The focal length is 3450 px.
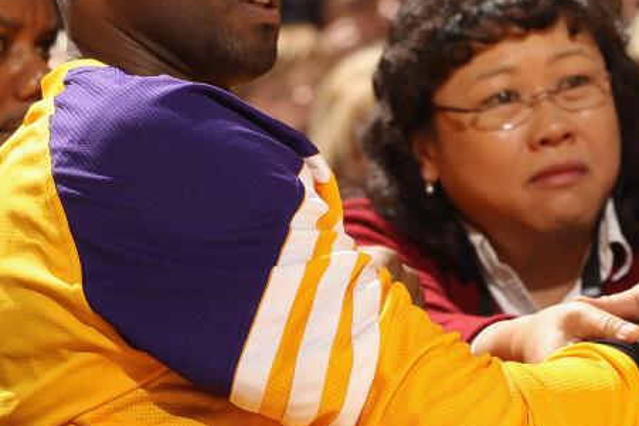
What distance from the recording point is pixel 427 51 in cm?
610

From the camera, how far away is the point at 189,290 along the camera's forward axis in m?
3.96

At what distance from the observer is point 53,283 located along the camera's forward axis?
4048mm

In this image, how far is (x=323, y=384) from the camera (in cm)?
397

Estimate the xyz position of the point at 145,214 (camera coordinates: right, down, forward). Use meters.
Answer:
(-0.20, 0.00, 3.97)

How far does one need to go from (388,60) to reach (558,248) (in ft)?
1.57

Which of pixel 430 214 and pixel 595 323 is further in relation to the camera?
pixel 430 214

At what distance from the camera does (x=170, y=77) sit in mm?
4292

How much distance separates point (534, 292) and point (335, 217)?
79.1 inches

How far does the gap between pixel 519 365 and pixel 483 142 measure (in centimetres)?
178

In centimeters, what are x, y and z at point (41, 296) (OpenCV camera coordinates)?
(-33, 10, 408)

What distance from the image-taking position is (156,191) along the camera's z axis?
3.97 meters

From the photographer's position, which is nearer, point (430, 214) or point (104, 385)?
point (104, 385)

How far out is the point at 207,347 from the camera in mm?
3942

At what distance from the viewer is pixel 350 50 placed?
10.9 meters

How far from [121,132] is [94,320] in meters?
0.22

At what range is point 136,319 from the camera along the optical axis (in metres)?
3.98

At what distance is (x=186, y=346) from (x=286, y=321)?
0.39 ft

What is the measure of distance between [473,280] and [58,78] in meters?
1.85

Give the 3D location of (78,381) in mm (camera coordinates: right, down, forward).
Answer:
(-284, 199, 4076)

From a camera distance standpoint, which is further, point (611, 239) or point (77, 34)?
point (611, 239)
